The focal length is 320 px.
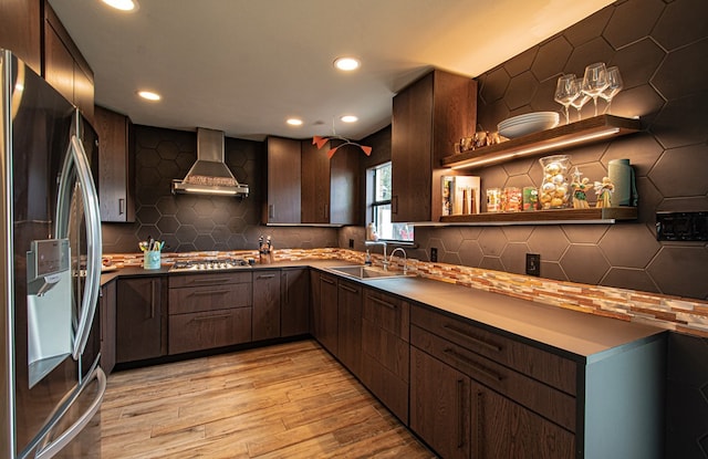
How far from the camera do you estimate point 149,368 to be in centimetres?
289

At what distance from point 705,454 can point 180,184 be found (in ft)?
13.1

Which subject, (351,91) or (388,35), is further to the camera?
(351,91)

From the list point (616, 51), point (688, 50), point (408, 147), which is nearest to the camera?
point (688, 50)

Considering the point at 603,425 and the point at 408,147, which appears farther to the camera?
the point at 408,147

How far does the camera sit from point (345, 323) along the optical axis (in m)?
2.78

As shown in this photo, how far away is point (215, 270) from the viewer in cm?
315

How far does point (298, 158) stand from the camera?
3.90 meters

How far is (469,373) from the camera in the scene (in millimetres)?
1500

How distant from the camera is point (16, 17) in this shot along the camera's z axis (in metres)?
1.19

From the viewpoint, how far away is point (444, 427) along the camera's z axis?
5.43 ft

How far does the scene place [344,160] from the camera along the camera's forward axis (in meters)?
3.90

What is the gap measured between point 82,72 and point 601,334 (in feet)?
10.3

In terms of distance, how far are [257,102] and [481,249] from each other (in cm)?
220

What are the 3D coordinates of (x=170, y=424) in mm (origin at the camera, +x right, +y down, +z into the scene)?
(-1203, 1280, 2076)

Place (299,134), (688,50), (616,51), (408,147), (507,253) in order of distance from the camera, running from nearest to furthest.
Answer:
(688,50) → (616,51) → (507,253) → (408,147) → (299,134)

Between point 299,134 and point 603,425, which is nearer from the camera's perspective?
point 603,425

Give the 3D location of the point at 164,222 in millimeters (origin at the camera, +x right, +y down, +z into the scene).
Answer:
(-2125, -74, 3539)

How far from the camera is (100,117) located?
289 cm

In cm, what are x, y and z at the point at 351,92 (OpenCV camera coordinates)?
(-2, -110, 253)

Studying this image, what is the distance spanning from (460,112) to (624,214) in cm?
123

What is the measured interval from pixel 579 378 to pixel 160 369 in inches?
126

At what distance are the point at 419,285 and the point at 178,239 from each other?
281 centimetres
